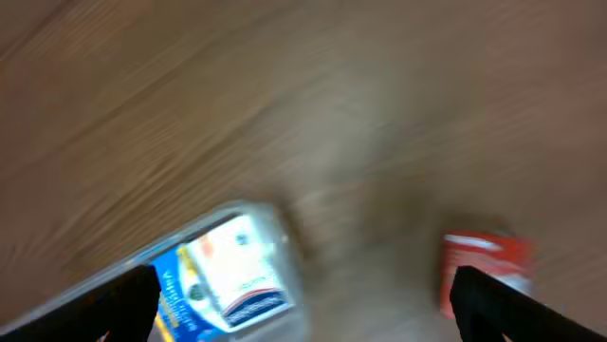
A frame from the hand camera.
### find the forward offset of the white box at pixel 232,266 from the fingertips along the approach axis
18.4 cm.

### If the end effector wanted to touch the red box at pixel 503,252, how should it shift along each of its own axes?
Right by 19.2 cm / down by 12.1 cm / forward by 16.1 cm.

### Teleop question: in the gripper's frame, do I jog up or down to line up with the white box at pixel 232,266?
Down.

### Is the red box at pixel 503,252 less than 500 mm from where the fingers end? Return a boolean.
True

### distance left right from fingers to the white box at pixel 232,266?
Left by 7.4 cm.

